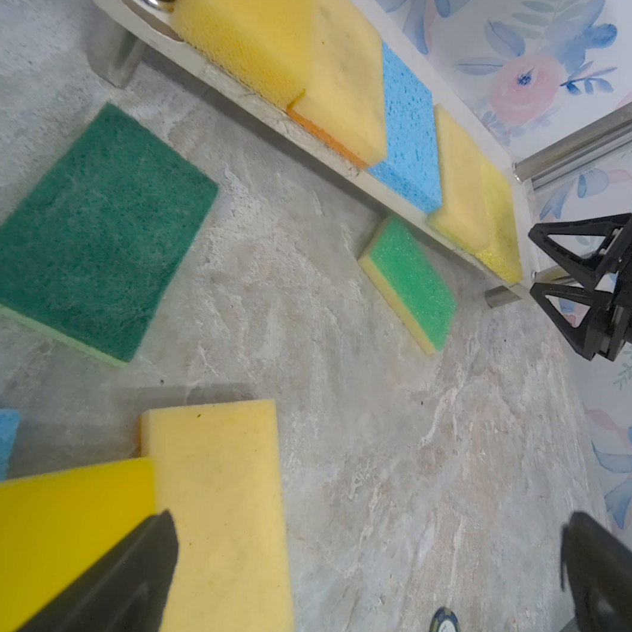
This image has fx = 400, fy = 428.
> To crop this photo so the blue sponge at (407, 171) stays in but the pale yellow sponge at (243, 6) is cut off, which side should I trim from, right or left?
Left
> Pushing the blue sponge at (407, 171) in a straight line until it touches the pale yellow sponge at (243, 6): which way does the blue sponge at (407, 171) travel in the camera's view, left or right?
Left
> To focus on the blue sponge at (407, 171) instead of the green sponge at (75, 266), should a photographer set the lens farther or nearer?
Farther
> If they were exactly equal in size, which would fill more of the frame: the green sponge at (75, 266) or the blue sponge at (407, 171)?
The green sponge
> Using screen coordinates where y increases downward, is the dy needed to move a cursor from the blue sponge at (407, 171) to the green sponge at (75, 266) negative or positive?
Positive
